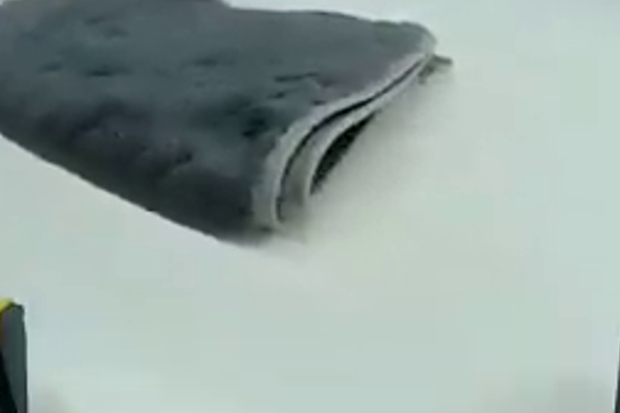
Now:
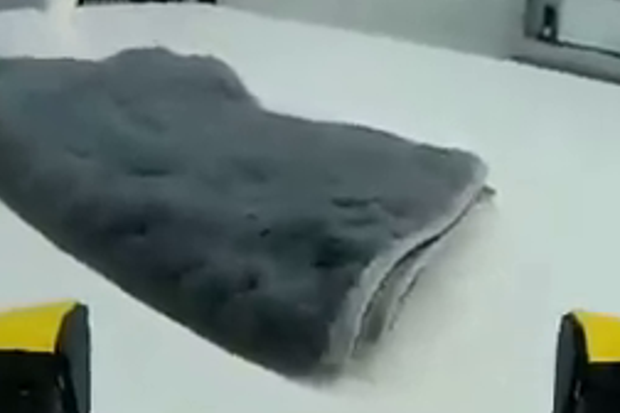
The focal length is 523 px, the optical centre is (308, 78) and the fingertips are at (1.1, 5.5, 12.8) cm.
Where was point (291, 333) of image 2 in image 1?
[220, 198]
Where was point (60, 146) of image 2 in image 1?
[33, 67]
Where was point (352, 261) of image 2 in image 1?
[272, 128]
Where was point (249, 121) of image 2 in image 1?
[214, 19]
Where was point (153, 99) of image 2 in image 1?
[125, 14]
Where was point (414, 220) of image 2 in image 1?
[342, 88]
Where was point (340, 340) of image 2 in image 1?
[262, 201]
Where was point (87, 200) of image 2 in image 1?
[53, 107]
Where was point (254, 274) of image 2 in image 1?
[189, 148]
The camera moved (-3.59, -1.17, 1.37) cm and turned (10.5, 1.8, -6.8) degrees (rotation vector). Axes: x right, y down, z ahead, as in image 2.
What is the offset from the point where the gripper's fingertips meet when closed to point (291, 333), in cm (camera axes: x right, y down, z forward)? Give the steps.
Same point in image 1: (220, 198)
Lens distortion: large, but it has little effect on this depth
Corrected for the turn = (220, 198) rotated by (-10.5, -1.8, 6.8) degrees = (177, 292)
Parallax in x = 177 − 291 = -114 px
Pixels from centre = 177 − 308 = -131 px
Depth = (focal length × move right − pixels from centre × move ahead) ÷ parallax = (523 × (-3.59) − (-131) × 1.37) ÷ (-114) = (-1877.57 − (-179.47)) ÷ (-114) = -1698.1 ÷ (-114) = 14.9 cm
Right of the camera ≈ -0.5 cm
Down from the camera ≈ 7.9 cm
From the fingertips = (right, down, depth) − fingertips = (-0.5, 7.9, 14.9) − (1.1, 5.5, 12.8) = (-1.6, 2.4, 2.1) cm
Is that point where the fingertips would close? no
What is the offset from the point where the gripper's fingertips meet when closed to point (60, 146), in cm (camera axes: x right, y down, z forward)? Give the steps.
Same point in image 1: (33, 67)
Lens distortion: too large to triangulate
Depth ≈ 22.6 cm
Right of the camera ≈ -11.8 cm
Down from the camera ≈ 3.2 cm
From the fingertips = (right, down, depth) − fingertips = (-11.8, 3.2, 22.6) − (1.1, 5.5, 12.8) = (-12.9, -2.3, 9.8) cm
Is that point where the fingertips would close? no
